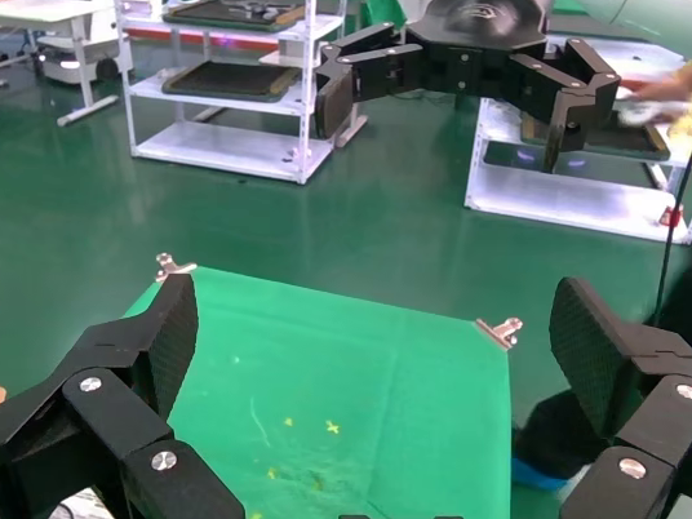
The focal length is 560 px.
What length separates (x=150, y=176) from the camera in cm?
279.8

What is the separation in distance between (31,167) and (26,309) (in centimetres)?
117.3

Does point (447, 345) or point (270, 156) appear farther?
point (270, 156)

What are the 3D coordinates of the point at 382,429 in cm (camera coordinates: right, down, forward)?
(4.6, 21.2, 70.1)

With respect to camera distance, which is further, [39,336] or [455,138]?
[455,138]

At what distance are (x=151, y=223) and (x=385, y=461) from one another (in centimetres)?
203.1

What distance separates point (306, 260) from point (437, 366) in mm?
1512

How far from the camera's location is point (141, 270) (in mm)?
2162

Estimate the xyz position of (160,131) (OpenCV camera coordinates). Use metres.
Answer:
(-1.062, -0.736, 3.207)

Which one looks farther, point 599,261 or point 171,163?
point 171,163

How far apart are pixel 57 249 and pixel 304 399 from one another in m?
1.894

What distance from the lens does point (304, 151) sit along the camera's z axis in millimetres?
2753

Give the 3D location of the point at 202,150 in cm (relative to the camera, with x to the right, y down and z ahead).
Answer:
(-77.1, -58.4, 300.0)

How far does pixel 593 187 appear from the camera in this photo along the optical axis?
9.256 feet

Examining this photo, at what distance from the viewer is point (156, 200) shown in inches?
102.78

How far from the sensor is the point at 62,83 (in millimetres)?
3872

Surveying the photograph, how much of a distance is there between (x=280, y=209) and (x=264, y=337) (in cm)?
181.2

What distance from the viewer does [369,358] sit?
0.803m

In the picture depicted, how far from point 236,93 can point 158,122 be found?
941 mm

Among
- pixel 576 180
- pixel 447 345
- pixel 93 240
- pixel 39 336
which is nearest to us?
pixel 447 345

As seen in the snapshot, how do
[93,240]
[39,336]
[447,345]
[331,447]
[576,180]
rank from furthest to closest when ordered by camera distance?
[576,180] → [93,240] → [39,336] → [447,345] → [331,447]

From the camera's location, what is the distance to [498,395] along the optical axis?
762mm

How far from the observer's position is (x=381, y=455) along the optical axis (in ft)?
2.197
